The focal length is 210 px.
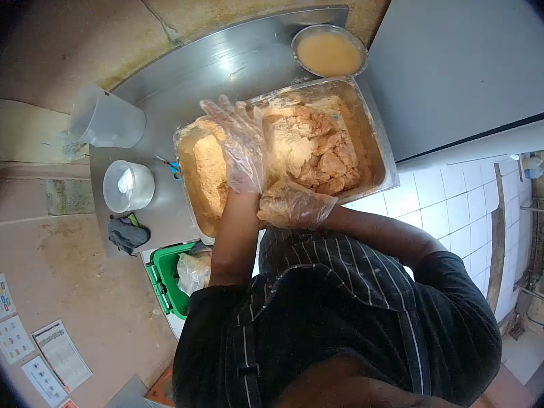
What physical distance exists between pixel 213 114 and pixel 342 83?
362 millimetres

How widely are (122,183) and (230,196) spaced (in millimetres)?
501

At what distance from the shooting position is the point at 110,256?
1.254m

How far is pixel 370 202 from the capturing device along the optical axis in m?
1.423

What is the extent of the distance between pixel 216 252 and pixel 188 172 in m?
0.274

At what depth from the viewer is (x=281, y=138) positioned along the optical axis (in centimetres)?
49.1

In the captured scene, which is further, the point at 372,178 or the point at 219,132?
the point at 372,178

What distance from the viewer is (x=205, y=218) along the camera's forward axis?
1.880 feet

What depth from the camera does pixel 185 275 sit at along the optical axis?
0.921 metres

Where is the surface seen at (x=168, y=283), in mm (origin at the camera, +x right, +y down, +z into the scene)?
(-551, 417, 951)

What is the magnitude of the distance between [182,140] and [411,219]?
1.642 metres

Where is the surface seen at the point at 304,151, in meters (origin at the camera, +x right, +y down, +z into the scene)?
(0.080, -0.131, 0.507)

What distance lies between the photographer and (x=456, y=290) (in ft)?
0.557

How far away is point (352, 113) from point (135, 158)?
0.758 metres

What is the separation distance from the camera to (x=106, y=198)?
0.544m

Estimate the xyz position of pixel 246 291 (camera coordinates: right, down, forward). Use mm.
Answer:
(-42, 143, 319)

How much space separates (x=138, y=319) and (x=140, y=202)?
1422 mm

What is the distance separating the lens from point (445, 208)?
1.336m

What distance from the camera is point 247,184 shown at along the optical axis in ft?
1.250
